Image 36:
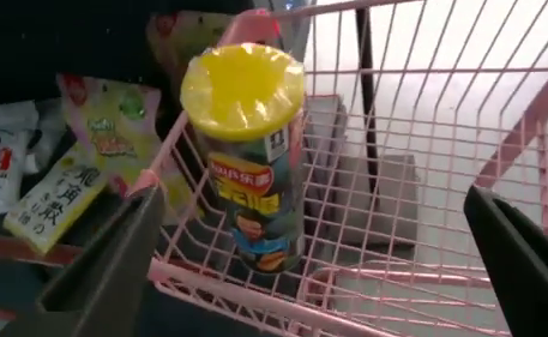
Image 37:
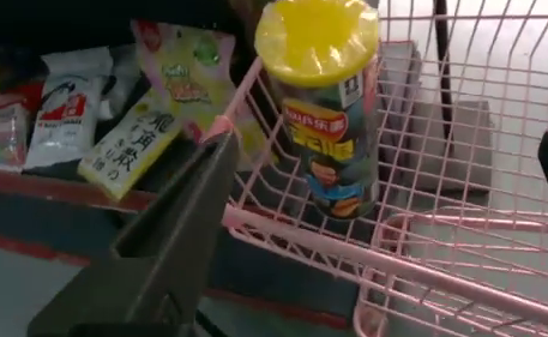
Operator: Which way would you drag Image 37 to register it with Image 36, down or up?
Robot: Down.
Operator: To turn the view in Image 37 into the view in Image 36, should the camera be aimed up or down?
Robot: Up.
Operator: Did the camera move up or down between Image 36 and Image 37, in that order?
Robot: Down.
